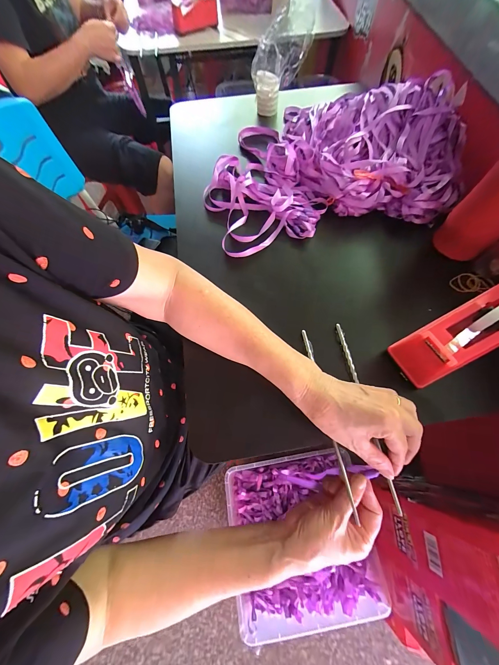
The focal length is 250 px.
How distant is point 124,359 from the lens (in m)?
0.254

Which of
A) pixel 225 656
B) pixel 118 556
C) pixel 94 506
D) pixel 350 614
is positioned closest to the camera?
pixel 94 506

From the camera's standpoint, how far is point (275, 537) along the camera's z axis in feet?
0.932

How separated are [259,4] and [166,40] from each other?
42.7cm

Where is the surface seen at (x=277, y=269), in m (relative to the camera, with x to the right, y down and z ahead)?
(0.045, -0.102, 0.406)

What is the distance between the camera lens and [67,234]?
192mm

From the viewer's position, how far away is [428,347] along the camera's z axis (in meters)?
0.274

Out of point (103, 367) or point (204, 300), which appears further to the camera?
point (204, 300)

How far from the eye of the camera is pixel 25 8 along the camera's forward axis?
71.0 centimetres

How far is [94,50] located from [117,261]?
108.5cm

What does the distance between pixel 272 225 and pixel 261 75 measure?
393 mm

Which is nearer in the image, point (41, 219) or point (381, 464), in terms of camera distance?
point (41, 219)

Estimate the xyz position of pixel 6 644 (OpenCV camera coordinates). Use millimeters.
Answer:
(-148, 190, 152)

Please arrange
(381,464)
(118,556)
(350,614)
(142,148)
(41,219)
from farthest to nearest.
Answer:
1. (142,148)
2. (350,614)
3. (118,556)
4. (381,464)
5. (41,219)

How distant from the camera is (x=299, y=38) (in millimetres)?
511

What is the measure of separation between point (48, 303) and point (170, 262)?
14.4 cm

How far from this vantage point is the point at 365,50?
868mm

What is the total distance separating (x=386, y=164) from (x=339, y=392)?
0.395 metres

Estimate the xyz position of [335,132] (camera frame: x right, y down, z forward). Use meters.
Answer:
(0.165, -0.382, 0.478)

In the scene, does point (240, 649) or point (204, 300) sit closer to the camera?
point (204, 300)

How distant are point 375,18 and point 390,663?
1.977 meters

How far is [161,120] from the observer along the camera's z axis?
3.466 feet

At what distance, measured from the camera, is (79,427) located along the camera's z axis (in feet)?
0.678
